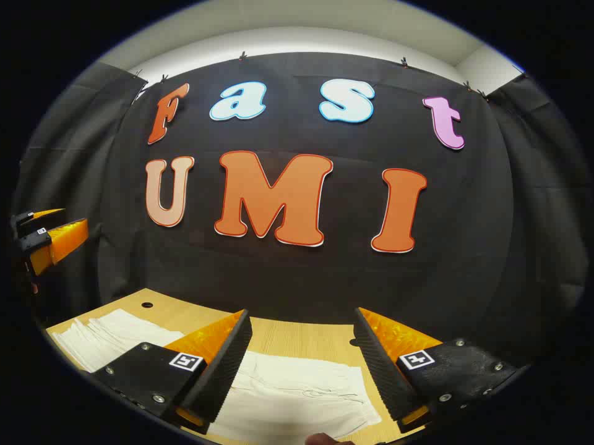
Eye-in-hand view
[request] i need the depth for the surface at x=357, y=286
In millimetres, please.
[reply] about 651 mm
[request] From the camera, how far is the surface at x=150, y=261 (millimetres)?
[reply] about 685 mm
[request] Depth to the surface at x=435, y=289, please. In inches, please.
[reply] about 24.7 in
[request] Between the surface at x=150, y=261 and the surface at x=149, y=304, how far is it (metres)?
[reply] about 0.219 m
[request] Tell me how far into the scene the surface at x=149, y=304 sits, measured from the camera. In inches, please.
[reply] about 23.3 in
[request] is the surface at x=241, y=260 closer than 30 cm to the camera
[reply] no
